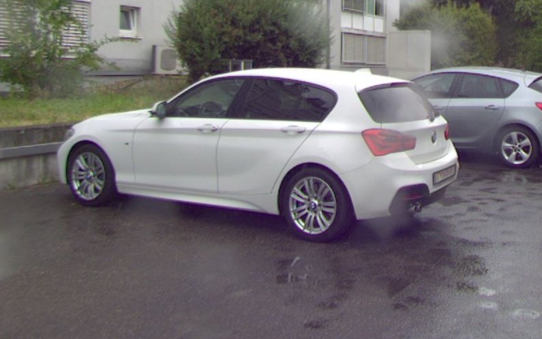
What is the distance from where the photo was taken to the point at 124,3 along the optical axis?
16912 mm

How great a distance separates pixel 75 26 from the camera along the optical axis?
16.0m

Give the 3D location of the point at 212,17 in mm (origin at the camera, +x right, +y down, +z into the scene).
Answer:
(-1134, -2856, 13478)

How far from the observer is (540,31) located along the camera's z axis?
2348cm

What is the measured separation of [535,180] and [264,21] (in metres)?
6.55

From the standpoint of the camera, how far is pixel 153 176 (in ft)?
22.9

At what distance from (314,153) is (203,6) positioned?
8529mm

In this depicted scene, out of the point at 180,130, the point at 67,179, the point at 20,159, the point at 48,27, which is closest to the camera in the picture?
the point at 180,130

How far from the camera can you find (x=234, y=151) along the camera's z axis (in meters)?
6.35

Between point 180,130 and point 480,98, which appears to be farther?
point 480,98

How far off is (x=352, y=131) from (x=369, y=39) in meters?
23.3

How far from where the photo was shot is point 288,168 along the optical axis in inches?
237

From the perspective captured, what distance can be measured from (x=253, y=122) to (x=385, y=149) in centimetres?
130

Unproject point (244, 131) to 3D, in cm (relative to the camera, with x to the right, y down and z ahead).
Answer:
(-23, -34, 631)

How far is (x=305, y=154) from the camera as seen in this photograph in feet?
19.4

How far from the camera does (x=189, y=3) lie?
13.7m

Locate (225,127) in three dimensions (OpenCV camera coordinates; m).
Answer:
(-0.40, -0.37, 6.40)

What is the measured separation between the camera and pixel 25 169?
853 cm

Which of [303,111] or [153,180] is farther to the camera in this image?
[153,180]

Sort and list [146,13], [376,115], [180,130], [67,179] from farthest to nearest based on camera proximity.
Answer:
[146,13] > [67,179] > [180,130] > [376,115]

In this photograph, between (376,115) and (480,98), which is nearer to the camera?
(376,115)

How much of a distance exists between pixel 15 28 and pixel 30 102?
1.59 metres

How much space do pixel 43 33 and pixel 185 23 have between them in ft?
8.14
